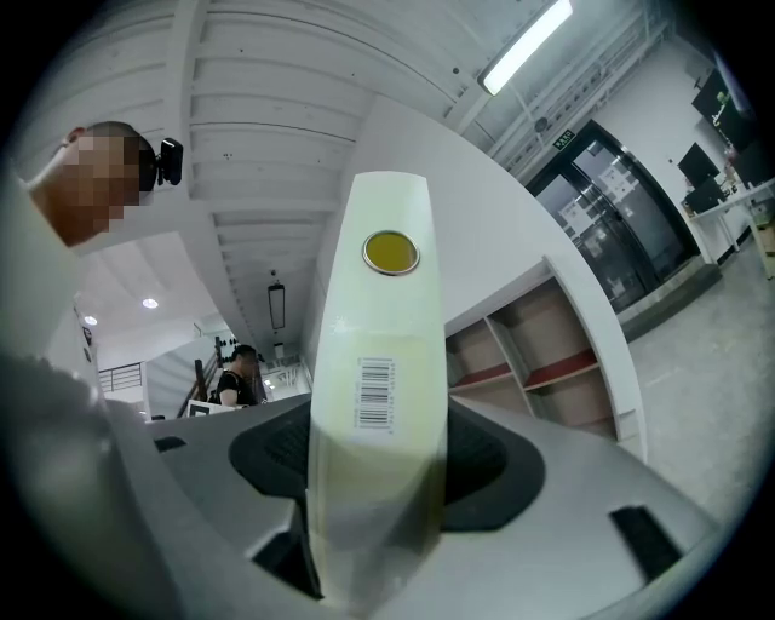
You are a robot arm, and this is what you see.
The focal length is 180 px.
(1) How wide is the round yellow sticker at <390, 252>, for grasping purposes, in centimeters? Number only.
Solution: 3.1
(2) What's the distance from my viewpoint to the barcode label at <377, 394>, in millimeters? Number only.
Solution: 74
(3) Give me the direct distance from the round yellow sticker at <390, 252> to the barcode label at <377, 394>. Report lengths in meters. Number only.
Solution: 0.073
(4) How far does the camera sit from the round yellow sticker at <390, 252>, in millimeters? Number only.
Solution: 100
